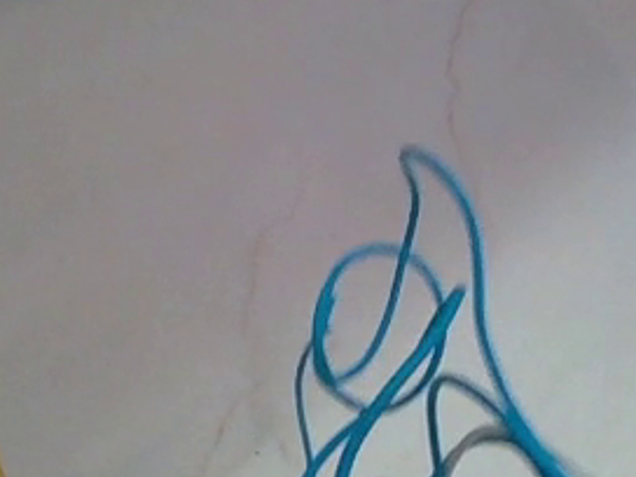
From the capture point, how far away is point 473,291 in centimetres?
33.7

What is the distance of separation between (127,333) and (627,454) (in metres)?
0.190

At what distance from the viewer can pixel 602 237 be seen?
0.390 metres

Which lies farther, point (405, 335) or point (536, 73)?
point (536, 73)

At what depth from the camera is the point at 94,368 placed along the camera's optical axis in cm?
25.4

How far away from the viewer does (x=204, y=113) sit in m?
0.311

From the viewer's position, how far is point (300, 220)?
31.1 centimetres

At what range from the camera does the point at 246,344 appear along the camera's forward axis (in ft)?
0.918

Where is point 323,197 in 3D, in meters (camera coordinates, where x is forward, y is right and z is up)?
(0.321, 0.002, 0.015)

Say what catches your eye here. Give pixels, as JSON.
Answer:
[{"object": "thin whitish cable", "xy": [452, 457]}]

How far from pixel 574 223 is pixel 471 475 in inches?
5.18

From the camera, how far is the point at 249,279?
0.953 feet

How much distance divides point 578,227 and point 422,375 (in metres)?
0.118

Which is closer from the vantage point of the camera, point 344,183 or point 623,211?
point 344,183

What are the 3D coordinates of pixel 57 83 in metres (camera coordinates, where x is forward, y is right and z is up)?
(0.287, -0.080, 0.049)

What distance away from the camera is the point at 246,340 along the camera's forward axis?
280 mm

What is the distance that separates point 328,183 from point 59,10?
0.350ft
